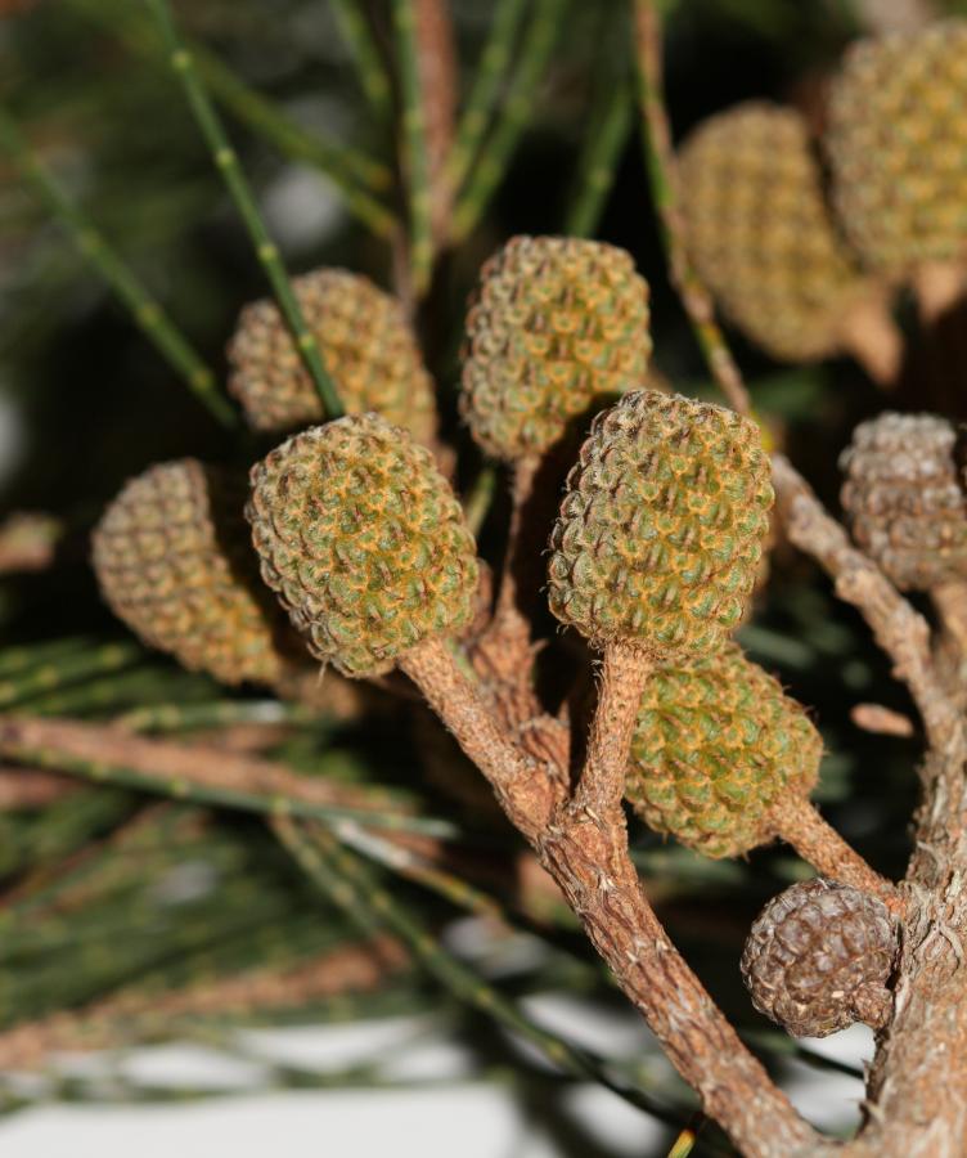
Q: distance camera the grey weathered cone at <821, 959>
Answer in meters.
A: Roughly 0.124 meters
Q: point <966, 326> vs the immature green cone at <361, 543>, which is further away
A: Point <966, 326>
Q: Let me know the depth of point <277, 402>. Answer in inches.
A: Roughly 5.7 inches
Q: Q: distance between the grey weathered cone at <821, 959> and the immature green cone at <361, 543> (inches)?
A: Roughly 1.4 inches
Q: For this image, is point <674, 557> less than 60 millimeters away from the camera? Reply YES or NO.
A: NO
